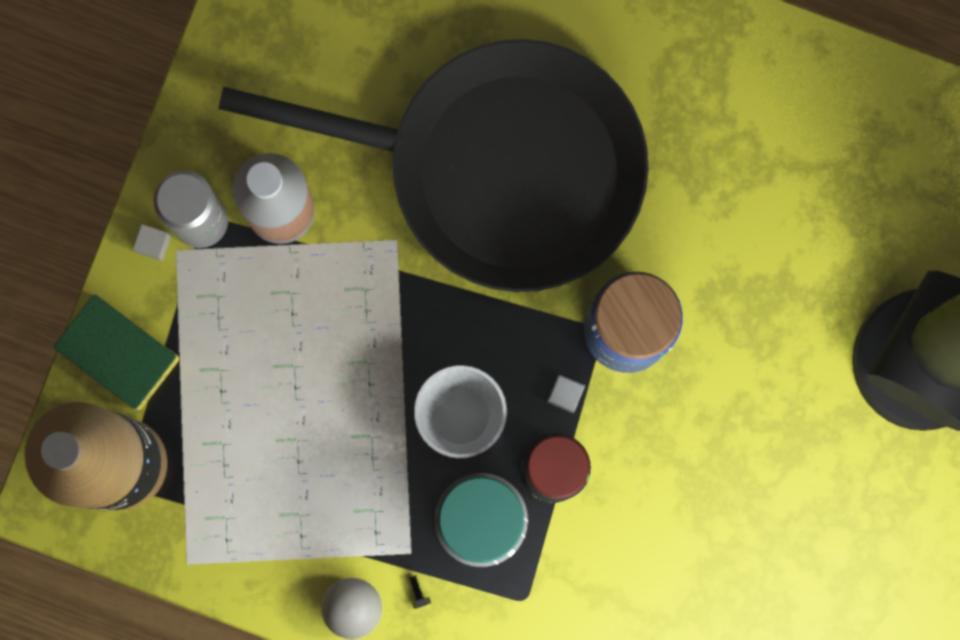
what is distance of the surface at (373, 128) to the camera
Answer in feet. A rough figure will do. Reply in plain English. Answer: In this image, the depth of the surface at (373, 128) is roughly 7 ft.
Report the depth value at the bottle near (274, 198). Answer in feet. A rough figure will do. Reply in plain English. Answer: The bottle near (274, 198) has a depth from the camera of 6 ft.
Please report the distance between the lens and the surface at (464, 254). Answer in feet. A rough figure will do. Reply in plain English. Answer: The z-distance from the camera to the surface at (464, 254) is 7 ft.
